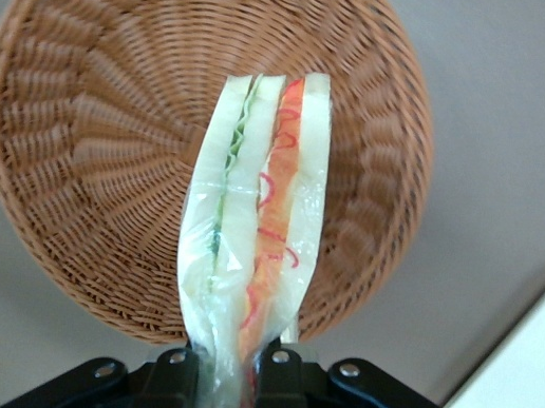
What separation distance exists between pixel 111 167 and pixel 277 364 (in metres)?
0.246

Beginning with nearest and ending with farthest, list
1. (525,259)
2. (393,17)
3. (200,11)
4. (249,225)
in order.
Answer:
(249,225), (393,17), (200,11), (525,259)

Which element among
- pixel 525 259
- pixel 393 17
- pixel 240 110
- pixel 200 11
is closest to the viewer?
pixel 240 110

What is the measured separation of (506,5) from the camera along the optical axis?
0.259 meters

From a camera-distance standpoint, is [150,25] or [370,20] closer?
[370,20]

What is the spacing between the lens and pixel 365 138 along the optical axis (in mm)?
278

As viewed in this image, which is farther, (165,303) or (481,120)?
(165,303)

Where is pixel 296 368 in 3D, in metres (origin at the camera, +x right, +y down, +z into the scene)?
(0.006, 0.045, 0.113)

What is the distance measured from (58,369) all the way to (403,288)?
0.334 metres

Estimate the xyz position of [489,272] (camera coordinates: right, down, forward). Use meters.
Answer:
(0.167, 0.053, 0.315)

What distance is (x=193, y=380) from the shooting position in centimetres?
11.0

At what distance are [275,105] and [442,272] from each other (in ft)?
0.738

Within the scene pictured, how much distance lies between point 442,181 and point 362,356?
6.42 inches

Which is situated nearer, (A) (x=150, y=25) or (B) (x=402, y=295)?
(A) (x=150, y=25)

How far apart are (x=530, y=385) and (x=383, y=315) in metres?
0.133

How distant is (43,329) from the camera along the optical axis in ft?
1.267

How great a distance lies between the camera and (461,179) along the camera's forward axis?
29.6 cm

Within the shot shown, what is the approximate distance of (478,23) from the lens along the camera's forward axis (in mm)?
264

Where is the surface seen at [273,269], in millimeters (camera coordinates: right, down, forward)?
(0, 21, 134)

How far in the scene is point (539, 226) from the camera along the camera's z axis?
0.299 metres

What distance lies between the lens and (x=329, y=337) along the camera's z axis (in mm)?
350

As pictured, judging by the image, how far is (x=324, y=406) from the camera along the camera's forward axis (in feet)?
0.352

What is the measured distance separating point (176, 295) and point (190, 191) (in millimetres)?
203
